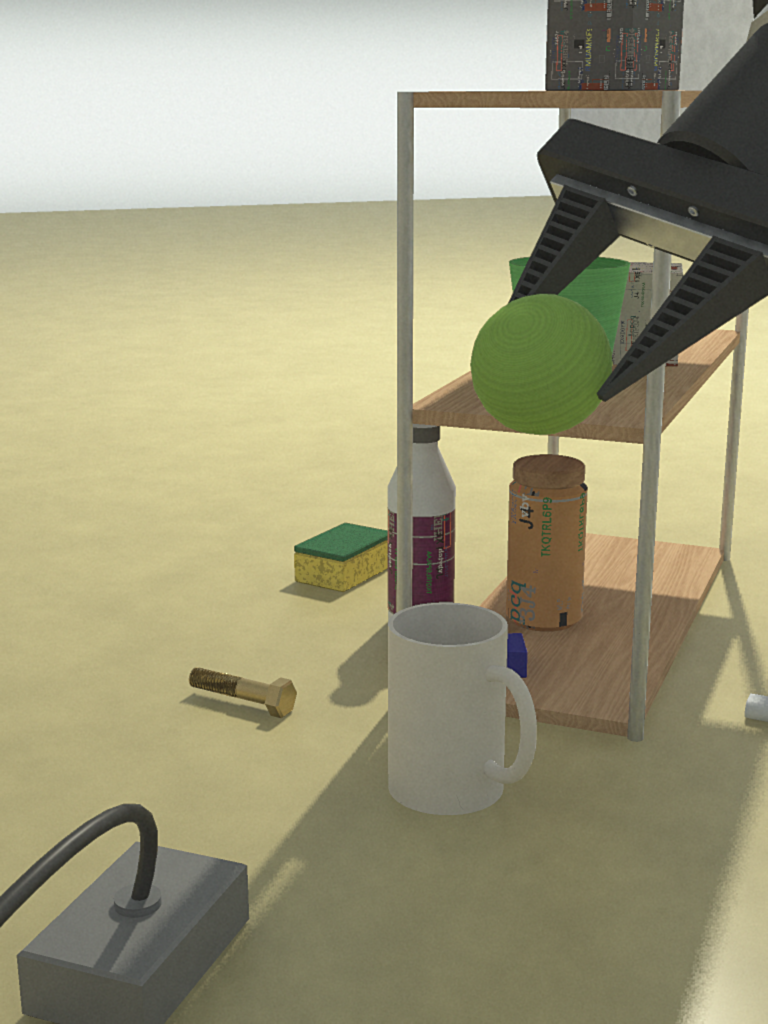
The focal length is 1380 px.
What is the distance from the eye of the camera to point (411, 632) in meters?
0.901

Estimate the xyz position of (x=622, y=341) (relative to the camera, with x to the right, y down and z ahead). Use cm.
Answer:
(19.3, -13.8, 111.2)

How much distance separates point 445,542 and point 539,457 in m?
0.104

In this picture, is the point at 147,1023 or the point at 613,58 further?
the point at 613,58

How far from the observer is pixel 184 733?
98.0 cm

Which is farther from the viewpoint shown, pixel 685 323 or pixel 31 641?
pixel 31 641

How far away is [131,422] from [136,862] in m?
1.212

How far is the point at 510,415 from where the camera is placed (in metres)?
0.578

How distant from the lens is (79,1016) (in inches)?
26.22

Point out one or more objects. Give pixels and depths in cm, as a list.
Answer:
- bolt (248,690): 101.1 cm
- sponge (341,557): 124.2 cm

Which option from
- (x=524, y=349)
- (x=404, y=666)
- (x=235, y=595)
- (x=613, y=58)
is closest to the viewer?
(x=524, y=349)

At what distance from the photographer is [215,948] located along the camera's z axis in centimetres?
71.9

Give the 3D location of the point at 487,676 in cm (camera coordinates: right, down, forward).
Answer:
(6.4, 10.1, 84.7)

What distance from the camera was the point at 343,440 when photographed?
1.797 meters

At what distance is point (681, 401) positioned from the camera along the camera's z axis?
1002mm

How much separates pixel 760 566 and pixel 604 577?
6.69 inches

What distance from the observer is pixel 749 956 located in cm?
72.6

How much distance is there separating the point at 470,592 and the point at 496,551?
0.396 feet
